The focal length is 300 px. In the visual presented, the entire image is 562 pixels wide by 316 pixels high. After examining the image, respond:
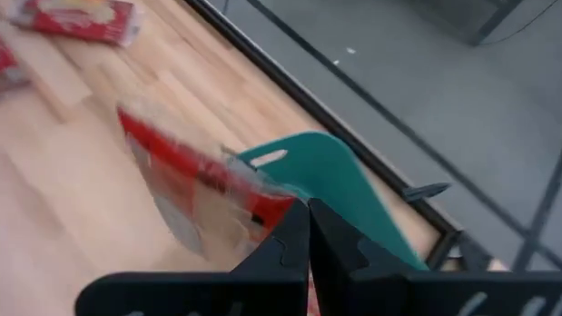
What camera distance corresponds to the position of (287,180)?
17.22 inches

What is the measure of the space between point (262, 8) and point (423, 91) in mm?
1187

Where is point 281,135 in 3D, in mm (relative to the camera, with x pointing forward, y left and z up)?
(493, 0, 37)

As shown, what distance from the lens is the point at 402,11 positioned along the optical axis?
2.288 meters

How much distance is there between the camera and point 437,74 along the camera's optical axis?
1.996 meters

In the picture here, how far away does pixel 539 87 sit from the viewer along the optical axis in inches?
86.98

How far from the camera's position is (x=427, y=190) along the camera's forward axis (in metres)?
0.467

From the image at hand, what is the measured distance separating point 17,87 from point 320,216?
541 millimetres

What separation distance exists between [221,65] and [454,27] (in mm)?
2507

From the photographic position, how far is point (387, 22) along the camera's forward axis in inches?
85.32

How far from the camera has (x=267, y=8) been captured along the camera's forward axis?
77.19 inches

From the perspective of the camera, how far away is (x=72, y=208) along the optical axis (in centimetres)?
37.2

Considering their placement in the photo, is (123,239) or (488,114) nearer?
(123,239)

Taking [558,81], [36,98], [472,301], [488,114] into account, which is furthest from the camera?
[558,81]

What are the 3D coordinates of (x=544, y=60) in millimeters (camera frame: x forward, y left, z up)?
(2419, -2200, 815)

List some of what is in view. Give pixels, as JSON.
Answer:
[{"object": "red popcorn bag", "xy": [195, 186]}]

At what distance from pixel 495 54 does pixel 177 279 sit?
2.956 meters

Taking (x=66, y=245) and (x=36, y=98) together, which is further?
(x=36, y=98)
